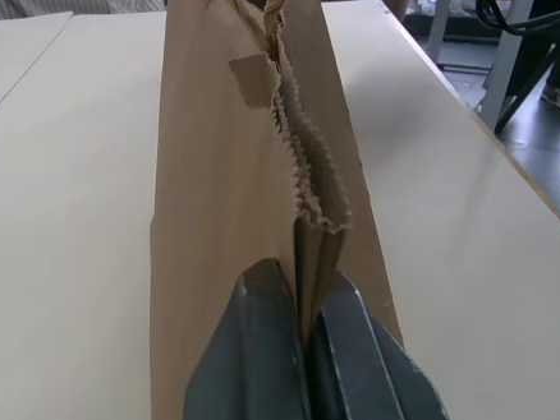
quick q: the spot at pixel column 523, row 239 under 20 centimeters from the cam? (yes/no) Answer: No
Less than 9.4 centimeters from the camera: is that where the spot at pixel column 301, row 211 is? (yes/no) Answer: Yes
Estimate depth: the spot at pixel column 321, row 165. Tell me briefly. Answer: 7.7 centimeters, roughly.
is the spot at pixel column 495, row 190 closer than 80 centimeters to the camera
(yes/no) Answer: Yes
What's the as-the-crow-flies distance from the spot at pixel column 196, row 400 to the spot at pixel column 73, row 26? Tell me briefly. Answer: Straight line: 74.1 centimeters.
